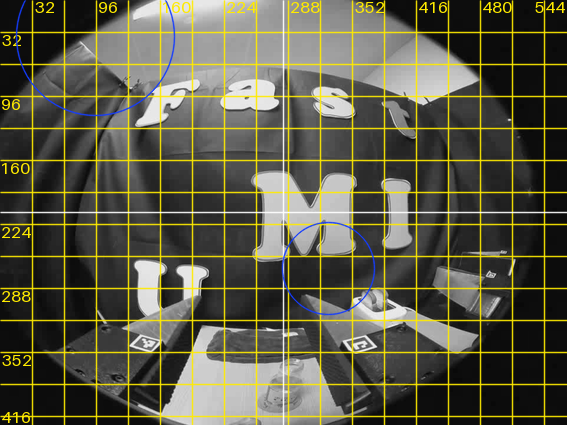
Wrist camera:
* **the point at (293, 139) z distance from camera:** 0.610m
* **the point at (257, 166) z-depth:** 0.586m
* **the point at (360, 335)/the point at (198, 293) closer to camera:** the point at (360, 335)
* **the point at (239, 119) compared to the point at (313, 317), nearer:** the point at (313, 317)
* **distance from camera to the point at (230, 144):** 0.576m
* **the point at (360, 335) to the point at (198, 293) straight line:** 0.588m
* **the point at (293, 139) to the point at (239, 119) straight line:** 0.208m
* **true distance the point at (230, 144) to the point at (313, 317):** 0.609m
